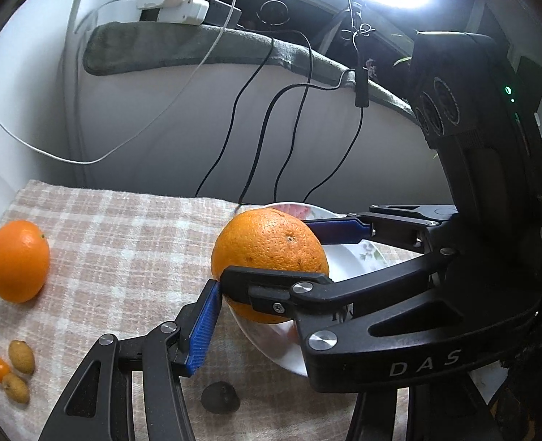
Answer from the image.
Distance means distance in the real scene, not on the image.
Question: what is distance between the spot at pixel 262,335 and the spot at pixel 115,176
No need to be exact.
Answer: The Euclidean distance from the spot at pixel 262,335 to the spot at pixel 115,176 measures 39 centimeters.

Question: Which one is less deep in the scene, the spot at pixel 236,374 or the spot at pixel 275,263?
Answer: Comparing the spot at pixel 236,374 and the spot at pixel 275,263, the smaller distance from the camera belongs to the spot at pixel 275,263.

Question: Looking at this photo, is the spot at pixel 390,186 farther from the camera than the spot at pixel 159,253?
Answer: yes

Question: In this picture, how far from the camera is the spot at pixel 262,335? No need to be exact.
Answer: The distance from the camera to the spot at pixel 262,335 is 13 centimeters.

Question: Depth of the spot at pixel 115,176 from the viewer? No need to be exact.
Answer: Relative to the camera, the spot at pixel 115,176 sits at a depth of 34 centimeters.

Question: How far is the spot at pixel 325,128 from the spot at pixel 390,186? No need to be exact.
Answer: The spot at pixel 390,186 lies at a distance from the spot at pixel 325,128 of about 24 centimeters.

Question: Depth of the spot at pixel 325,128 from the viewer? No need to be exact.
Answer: The estimated depth of the spot at pixel 325,128 from the camera is 36 centimeters.

